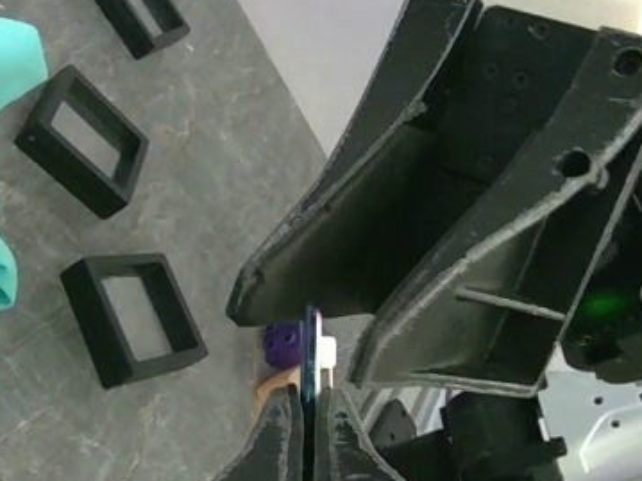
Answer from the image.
**Question:** Estimate the camera's range to the spot at pixel (117, 267). (in mm) Answer in JSON.
**Answer:** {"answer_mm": 440}

**Question:** what is distance between the spot at pixel (523, 367) and the spot at pixel (160, 467)
(in mm) Answer in JSON.
**Answer:** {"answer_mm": 259}

**Question:** How much more distant from the viewpoint is the spot at pixel (192, 394) than the spot at pixel (34, 313) in mm? Answer in JSON.
**Answer:** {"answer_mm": 73}

**Question:** What distance is the spot at pixel (160, 467) from the camera at in mm? Answer in JSON.
**Answer:** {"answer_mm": 412}

**Question:** Where along the depth axis is the spot at pixel (523, 367), counting from the camera in mm? Answer in JSON.
**Answer:** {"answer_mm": 216}

